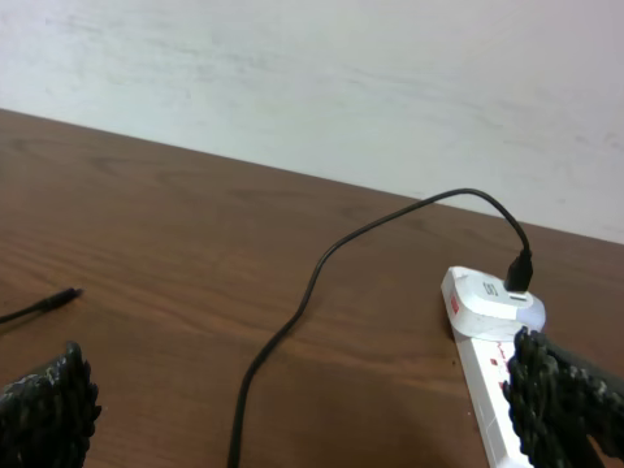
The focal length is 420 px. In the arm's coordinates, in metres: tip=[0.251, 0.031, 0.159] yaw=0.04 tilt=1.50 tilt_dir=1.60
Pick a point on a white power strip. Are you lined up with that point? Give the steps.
White power strip: pixel (484, 355)
Where the gripper would land if lowered straight down: below the picture
Gap right in the picture ≈ 0.168 m
Gap up in the picture ≈ 0.171 m
Picture right, in the arm's axes = (cos(yaw), sin(yaw)) = (cos(0.04), sin(0.04)) = (0.999, 0.040)
Picture up, in the arm's axes = (-sin(yaw), cos(yaw)) = (-0.040, 0.999)
Move = gap right × picture right + gap up × picture up = 0.168 × (0.999, 0.040) + 0.171 × (-0.040, 0.999) = (0.161, 0.178) m
Goal = tip + move = (0.251, 0.031) + (0.161, 0.178) = (0.412, 0.209) m
Distance to move = √(0.161² + 0.178²) = 0.240 m
Lined up (within 0.02 m)? 0.240 ≥ 0.02, so no
